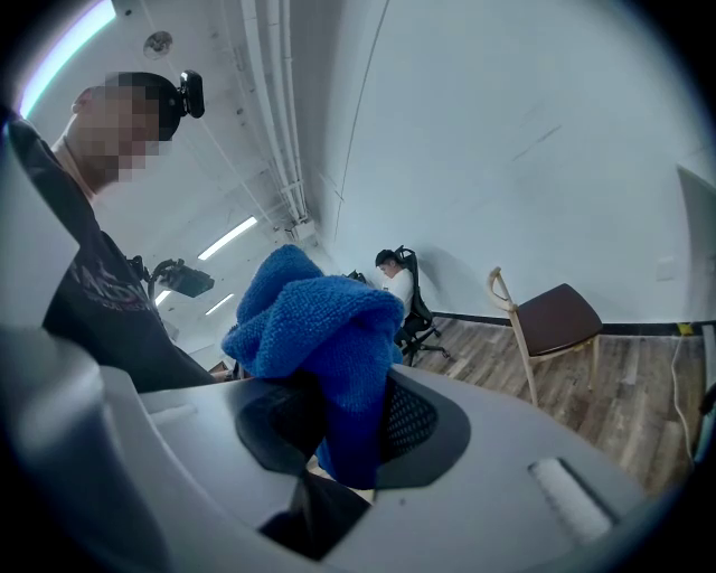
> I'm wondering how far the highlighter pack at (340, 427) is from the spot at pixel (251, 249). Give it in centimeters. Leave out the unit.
no highlighter pack visible
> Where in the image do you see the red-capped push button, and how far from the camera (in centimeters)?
not in the image
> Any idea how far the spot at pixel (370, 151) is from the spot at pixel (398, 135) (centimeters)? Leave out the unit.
39.0
